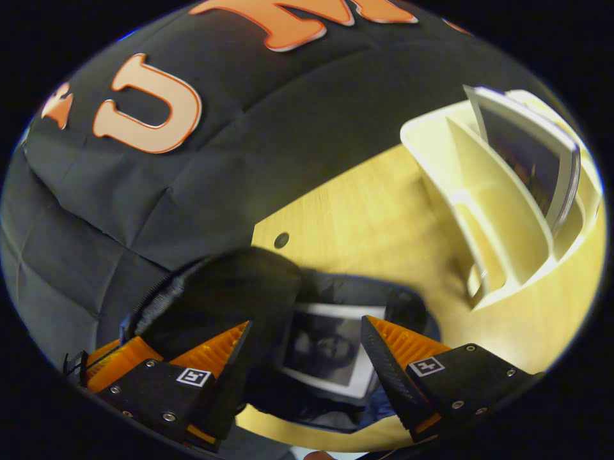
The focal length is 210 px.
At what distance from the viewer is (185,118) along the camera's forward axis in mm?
324

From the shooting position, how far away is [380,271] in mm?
330

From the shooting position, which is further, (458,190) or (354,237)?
(354,237)

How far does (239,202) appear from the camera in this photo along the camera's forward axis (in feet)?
1.919

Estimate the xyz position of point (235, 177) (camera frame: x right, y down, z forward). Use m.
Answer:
(-0.186, -0.156, 0.500)

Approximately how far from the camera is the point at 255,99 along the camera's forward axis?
32.1 cm

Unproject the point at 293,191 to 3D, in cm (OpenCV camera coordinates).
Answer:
(-3.7, -12.4, 58.1)

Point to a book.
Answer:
[329,351]

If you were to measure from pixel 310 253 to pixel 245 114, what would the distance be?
37.8 centimetres

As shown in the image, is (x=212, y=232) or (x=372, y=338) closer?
(x=372, y=338)

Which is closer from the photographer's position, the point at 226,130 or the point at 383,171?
the point at 226,130

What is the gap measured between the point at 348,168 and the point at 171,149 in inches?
18.48

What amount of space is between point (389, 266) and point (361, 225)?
0.123m

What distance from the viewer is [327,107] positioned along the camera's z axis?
354 millimetres

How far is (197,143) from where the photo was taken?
1.297 ft

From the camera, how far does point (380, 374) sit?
0.252ft

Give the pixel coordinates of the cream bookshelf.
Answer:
[495, 211]

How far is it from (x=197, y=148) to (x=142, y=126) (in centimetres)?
17.2

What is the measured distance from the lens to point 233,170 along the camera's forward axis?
18.88 inches
